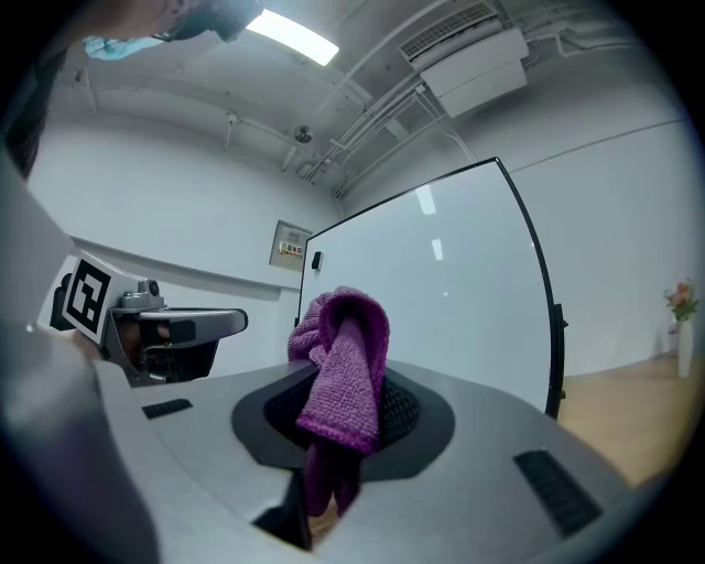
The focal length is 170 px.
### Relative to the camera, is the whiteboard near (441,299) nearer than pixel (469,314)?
No.

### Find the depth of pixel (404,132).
~151.6 cm.

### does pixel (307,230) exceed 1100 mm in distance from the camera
Yes.

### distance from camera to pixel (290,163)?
~191.0 cm.

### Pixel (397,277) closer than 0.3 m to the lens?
No.

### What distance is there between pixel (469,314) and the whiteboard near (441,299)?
~10.5 cm.

